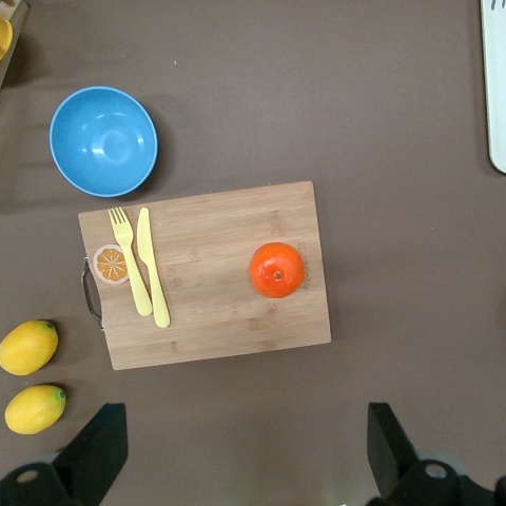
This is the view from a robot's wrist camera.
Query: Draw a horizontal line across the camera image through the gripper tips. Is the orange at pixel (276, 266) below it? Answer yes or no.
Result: No.
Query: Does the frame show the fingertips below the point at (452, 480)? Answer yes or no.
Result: No.
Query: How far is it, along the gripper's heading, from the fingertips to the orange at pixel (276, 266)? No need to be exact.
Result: Looks like 14 in.
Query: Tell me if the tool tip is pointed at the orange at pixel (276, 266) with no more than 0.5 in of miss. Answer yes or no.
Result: no
